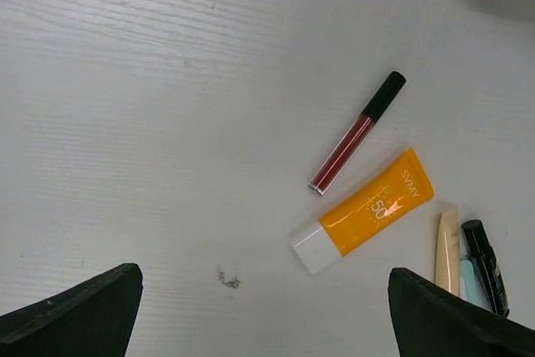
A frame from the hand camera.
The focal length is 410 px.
If the robot turns its camera a little to the left, does the beige tube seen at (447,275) move toward the middle of the view?
=> no
In the camera image, with column numbers increasing leftward, does the red lip gloss have a larger or smaller column number than the gripper?
=> smaller
If a level laser beam moves upward across the image from its bottom, which of the beige tube or the red lip gloss does it cross first?
=> the beige tube
